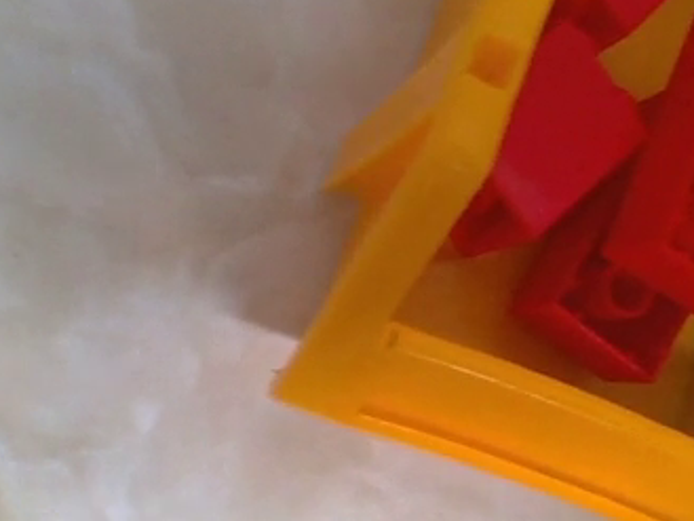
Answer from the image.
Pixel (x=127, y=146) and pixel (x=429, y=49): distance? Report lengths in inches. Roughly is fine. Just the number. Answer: 3
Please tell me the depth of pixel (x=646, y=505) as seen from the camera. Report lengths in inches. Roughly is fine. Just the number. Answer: 7
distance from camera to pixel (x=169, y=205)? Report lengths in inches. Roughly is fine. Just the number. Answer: 7
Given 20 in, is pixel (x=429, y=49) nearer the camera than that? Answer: yes
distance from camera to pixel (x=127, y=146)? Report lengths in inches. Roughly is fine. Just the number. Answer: 7
